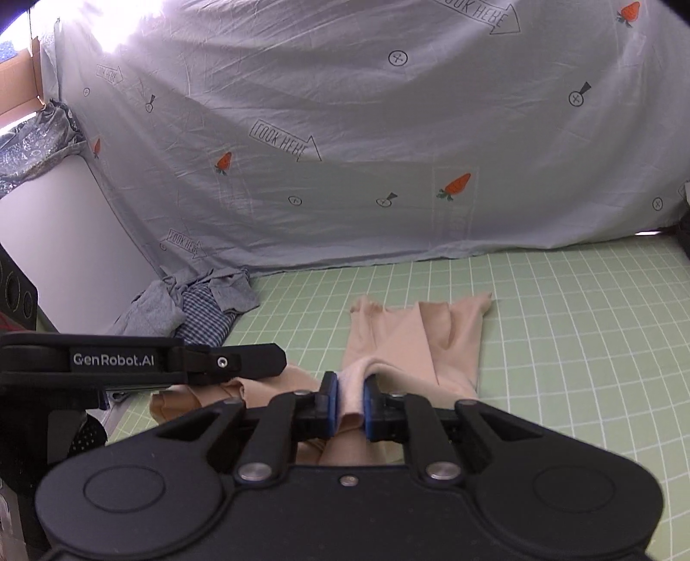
The estimated depth of the surface at [378, 227] from the camera is 63.2 centimeters.
From the viewpoint, the surface at [272, 338] is farther than the surface at [345, 537] by approximately 52.2 centimeters.
From the lens, the surface at [123, 118] is about 56.5 centimeters away.
The depth of the surface at [291, 59] is 41.4 centimeters.
As the crow flies, the surface at [123, 118] to the surface at [378, 227] is 71.7 centimeters.
The surface at [148, 110] sits 54.1 centimeters from the camera.
